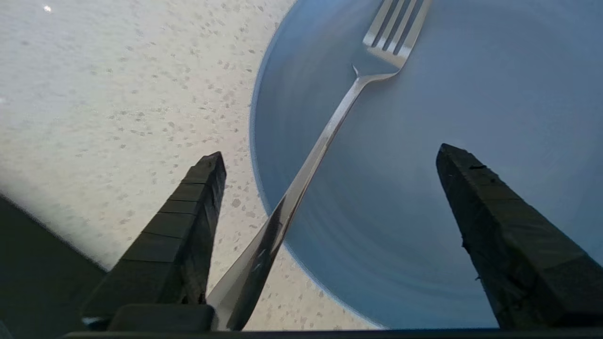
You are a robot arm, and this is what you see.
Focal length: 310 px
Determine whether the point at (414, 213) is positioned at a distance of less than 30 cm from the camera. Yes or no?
Yes.
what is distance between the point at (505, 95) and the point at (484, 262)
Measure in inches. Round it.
4 in.
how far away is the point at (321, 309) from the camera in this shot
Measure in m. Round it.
0.16 m.
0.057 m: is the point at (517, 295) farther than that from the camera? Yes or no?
Yes.
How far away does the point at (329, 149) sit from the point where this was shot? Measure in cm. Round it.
16 cm.
